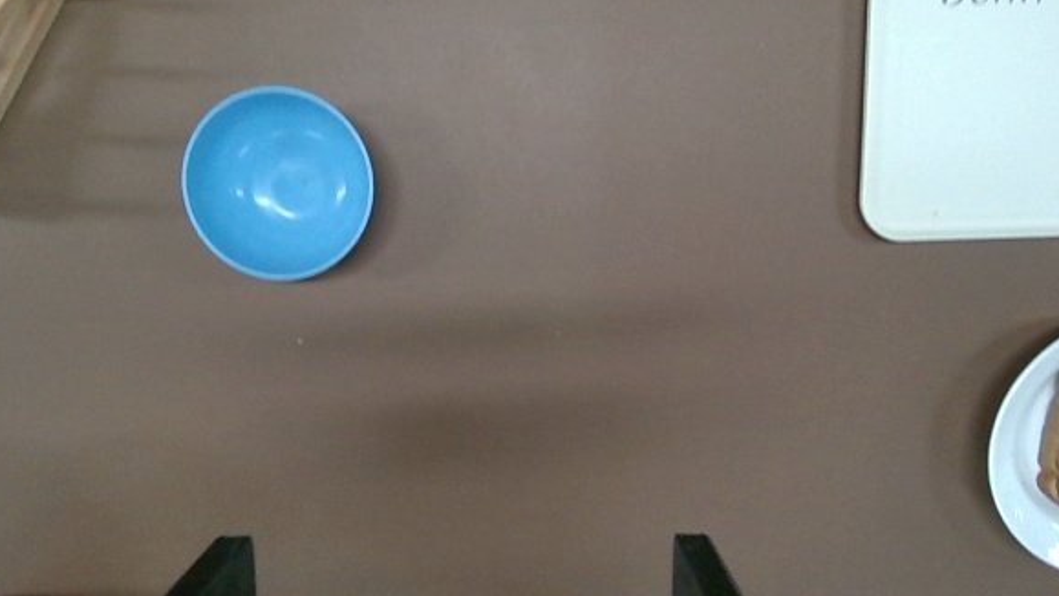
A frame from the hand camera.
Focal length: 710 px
**Question:** Can you confirm whether the blue bowl at x=278, y=178 is wider than 20 cm? Answer yes or no.
**Answer:** no

**Question:** Which horizontal direction does the blue bowl at x=278, y=178 take toward the plate at x=1056, y=534 in this image, right or left?
**Answer:** right

**Question:** From the blue bowl at x=278, y=178, is the plate at x=1056, y=534 down or up in the frame?
**Answer:** down

